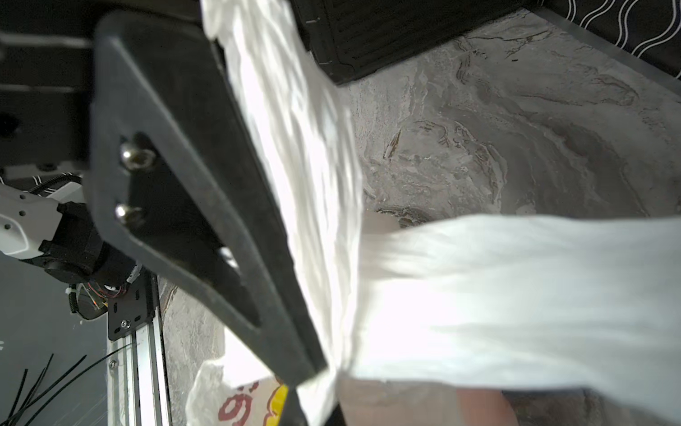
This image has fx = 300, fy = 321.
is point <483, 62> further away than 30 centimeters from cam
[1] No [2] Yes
2
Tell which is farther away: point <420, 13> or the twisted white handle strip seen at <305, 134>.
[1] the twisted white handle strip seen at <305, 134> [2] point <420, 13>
2
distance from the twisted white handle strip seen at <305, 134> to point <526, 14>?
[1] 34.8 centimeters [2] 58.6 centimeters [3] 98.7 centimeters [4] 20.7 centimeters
2
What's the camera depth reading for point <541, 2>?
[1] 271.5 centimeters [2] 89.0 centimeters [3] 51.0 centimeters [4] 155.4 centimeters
3
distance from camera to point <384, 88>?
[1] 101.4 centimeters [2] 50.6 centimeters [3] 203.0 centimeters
2
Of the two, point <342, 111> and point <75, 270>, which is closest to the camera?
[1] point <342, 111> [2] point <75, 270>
1
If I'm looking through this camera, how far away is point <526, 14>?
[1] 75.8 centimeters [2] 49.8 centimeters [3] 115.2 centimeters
2
